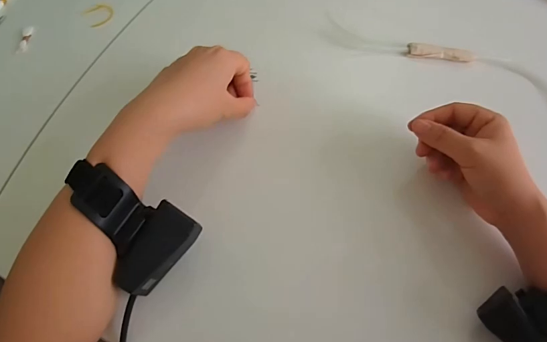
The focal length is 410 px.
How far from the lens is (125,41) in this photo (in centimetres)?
44.7

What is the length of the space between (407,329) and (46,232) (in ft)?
0.88

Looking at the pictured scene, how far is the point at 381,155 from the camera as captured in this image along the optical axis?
349 millimetres

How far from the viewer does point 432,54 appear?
421 millimetres

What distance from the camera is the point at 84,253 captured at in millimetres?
256

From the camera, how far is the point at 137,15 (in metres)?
0.48

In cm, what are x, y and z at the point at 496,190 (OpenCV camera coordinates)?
(16.2, 1.4, 27.0)

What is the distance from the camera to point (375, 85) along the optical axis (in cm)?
39.9

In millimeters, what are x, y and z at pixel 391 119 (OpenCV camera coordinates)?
(110, -48, 372)

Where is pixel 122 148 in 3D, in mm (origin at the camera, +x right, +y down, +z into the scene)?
(-107, -16, 276)

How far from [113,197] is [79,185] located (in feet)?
0.09

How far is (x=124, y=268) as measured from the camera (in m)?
0.27

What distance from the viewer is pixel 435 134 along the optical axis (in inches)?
11.96

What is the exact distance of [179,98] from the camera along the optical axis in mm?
297

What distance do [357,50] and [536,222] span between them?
26.5 cm
